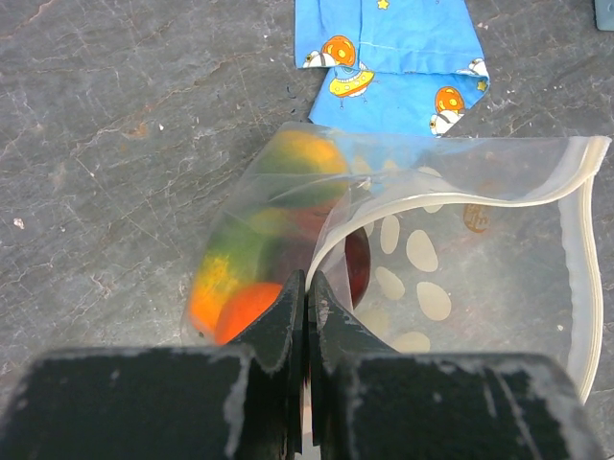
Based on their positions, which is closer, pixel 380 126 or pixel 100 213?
pixel 100 213

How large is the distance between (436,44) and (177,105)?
10.50 inches

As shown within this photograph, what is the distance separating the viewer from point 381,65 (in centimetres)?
37.4

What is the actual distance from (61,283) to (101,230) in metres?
0.055

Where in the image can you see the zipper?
(594, 268)

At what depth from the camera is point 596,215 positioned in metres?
0.419

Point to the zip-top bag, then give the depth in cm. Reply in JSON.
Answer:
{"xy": [460, 288], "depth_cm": 38.8}

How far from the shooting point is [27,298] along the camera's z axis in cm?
31.2

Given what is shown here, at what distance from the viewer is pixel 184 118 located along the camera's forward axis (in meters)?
0.343

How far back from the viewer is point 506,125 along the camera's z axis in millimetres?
403

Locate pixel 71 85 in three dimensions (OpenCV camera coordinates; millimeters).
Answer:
(-214, -127, 327)

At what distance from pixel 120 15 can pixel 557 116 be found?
0.462 m

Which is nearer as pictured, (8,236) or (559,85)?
(8,236)

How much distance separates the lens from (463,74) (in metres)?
0.378

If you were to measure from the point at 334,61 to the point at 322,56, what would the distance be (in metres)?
0.013

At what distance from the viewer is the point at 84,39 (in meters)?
0.331

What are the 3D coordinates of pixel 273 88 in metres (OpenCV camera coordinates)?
(-0.038, -0.135, 0.359)

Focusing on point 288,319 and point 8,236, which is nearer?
point 288,319

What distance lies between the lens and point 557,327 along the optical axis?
15.66 inches
